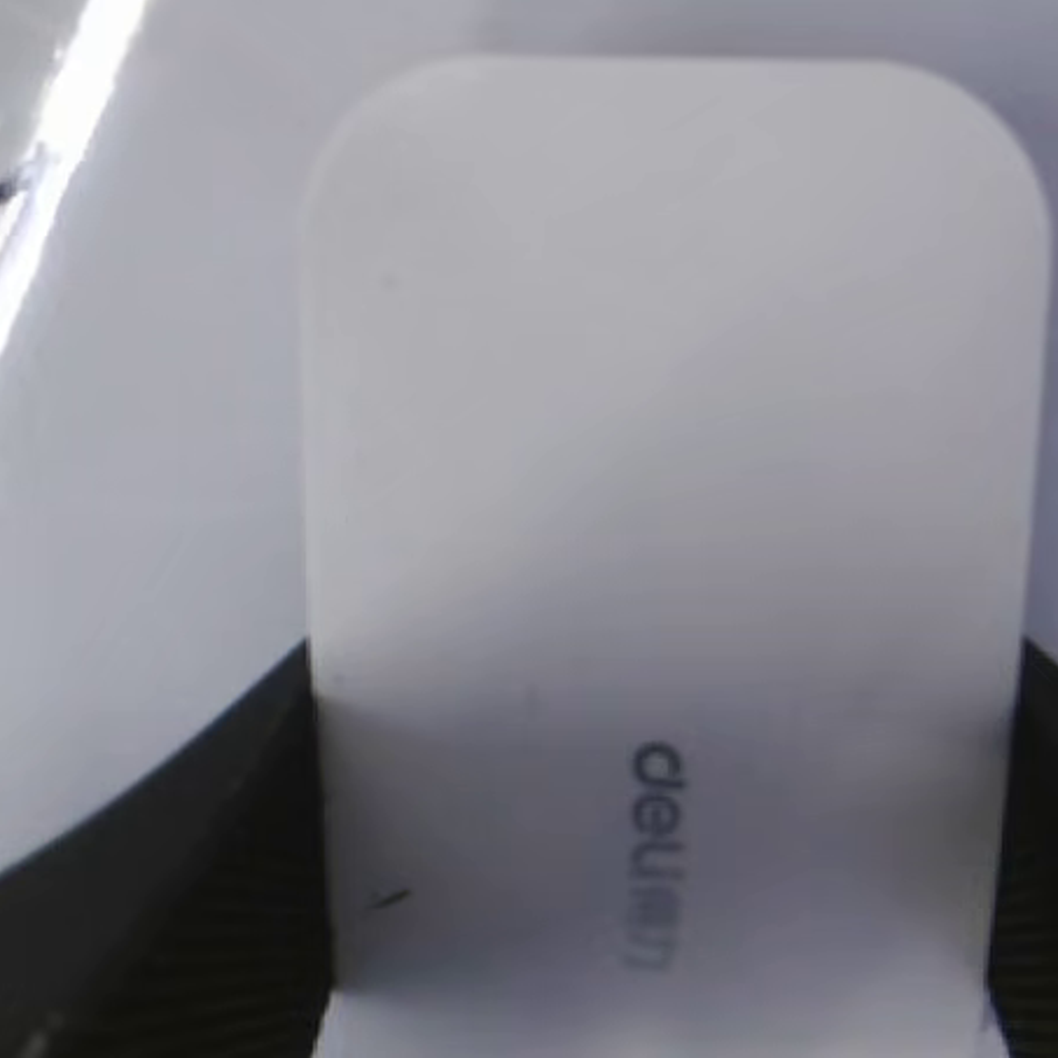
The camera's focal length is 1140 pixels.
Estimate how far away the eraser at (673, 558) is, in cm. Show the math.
Actual size ~ 6.0 cm
Opposite edges: (307, 558), (1026, 558)
Size in pixels = 1026 - 307 = 719 px
Depth = focal length * actual size / size in pixels = 1140 * 6.0 / 719 = 9.5 cm
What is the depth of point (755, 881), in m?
0.10
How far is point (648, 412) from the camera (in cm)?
9.3
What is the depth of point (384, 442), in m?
0.09
